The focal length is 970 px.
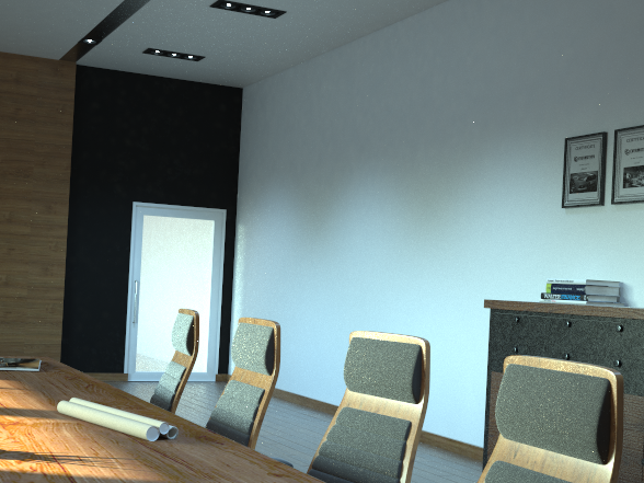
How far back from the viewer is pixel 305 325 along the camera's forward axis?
33.7ft

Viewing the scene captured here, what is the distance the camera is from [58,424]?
295 cm

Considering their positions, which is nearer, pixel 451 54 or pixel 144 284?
pixel 451 54

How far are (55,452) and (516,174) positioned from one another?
17.6ft

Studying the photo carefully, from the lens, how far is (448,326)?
7.91 m

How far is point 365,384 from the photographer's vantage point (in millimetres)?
3181

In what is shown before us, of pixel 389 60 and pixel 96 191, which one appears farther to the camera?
pixel 96 191

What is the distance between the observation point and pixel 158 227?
11792 mm

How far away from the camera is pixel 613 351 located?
17.2 ft

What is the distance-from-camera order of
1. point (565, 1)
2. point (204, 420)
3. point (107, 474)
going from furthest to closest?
point (204, 420) > point (565, 1) > point (107, 474)

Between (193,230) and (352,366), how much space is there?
8.94m

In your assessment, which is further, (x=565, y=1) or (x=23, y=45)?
(x=23, y=45)

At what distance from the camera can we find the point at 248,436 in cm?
359

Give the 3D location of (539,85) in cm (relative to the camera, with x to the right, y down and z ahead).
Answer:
(157, -112, 711)

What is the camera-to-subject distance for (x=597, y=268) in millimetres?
6439

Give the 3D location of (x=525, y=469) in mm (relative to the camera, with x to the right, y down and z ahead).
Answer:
(475, 533, 2269)

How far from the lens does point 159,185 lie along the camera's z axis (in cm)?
1178

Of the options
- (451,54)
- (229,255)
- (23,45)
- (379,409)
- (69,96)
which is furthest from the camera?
(229,255)

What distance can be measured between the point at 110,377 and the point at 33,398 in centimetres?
810

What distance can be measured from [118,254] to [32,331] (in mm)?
1364

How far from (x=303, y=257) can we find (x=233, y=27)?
2.53 m

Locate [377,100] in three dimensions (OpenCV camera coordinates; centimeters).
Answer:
(52, -133, 922)

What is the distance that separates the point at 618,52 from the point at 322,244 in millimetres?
4287
